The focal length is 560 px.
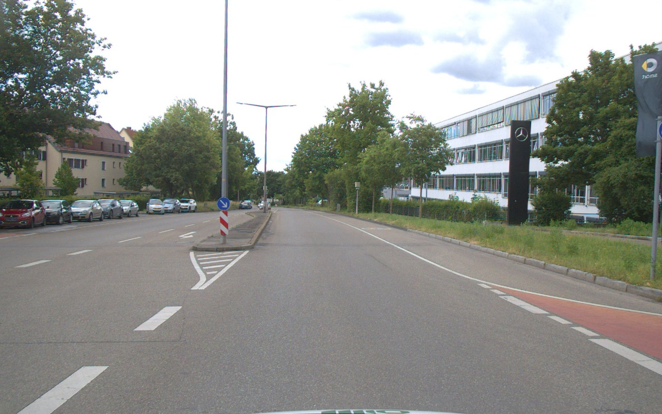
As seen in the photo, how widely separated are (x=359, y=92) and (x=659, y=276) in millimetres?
49188

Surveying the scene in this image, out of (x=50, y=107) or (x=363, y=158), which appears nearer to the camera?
(x=50, y=107)

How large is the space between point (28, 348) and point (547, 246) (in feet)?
40.8

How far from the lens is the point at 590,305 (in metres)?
8.66

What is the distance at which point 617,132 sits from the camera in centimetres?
2796

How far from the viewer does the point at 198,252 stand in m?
17.0

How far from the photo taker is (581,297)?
9.25m

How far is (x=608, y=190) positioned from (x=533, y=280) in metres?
19.6

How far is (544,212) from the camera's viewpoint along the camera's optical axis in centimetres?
3583

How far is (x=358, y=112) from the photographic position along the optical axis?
5445 cm

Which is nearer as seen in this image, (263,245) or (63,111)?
(263,245)

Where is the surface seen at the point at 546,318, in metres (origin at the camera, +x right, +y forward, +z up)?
(2.88, 7.62, -1.50)

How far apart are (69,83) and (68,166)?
140ft

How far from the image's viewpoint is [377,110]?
55.3 meters

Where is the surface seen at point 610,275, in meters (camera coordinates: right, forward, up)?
(5.27, 10.69, -1.31)

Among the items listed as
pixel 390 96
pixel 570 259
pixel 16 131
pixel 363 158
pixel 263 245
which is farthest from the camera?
pixel 390 96

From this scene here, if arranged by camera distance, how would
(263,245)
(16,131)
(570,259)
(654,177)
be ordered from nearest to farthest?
(570,259)
(263,245)
(654,177)
(16,131)

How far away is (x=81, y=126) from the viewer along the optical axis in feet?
101

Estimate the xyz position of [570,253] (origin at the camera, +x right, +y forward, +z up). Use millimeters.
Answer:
(5841, 13881, -1188)

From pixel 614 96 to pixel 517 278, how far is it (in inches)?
927

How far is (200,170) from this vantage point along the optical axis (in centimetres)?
7436

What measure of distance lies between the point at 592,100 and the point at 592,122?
2.03 m

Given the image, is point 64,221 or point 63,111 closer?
point 63,111
